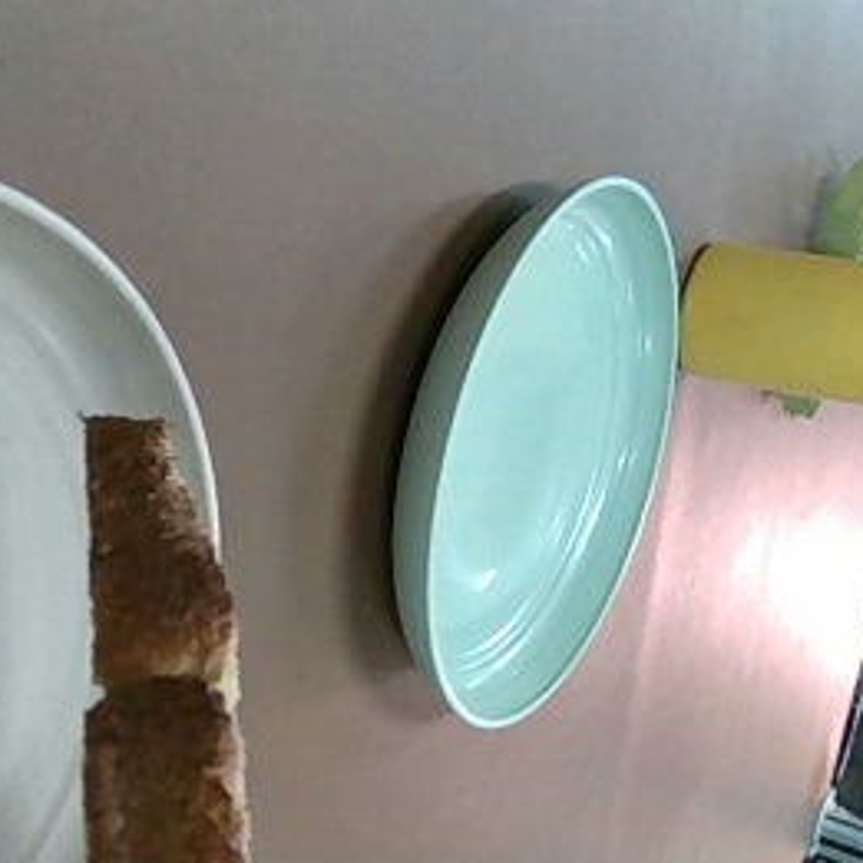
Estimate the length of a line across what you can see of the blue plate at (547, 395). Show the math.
Real size ≈ 19.8 cm
Edges: (466, 719), (601, 180)
Apparent size = √((601 - 466)² + (719 - 180)²) = 556 px
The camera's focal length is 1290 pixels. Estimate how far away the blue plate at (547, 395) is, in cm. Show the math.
Depth = focal length × real size / apparent size = 1290 × 19.8 / 556 = 45.9 cm
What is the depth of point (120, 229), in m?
0.287
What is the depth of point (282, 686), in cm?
39.7
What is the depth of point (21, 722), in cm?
28.5
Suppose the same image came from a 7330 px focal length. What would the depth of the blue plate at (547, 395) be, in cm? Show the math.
Depth = focal length × real size / apparent size = 7330 × 19.8 / 556 = 261.0 cm
